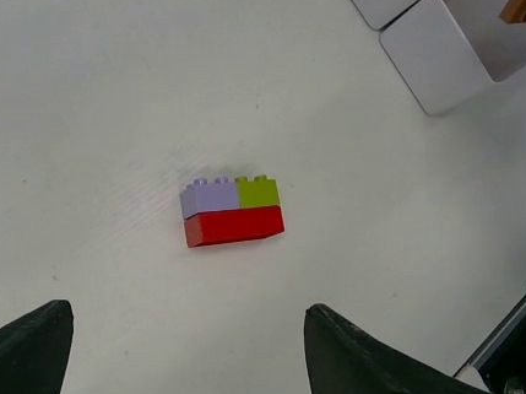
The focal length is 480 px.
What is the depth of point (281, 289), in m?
0.368
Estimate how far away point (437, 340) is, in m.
0.416
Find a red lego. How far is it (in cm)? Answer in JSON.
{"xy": [224, 226], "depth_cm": 32.4}
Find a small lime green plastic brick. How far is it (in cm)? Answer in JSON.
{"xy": [260, 192], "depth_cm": 33.6}
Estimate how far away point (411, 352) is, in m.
0.405
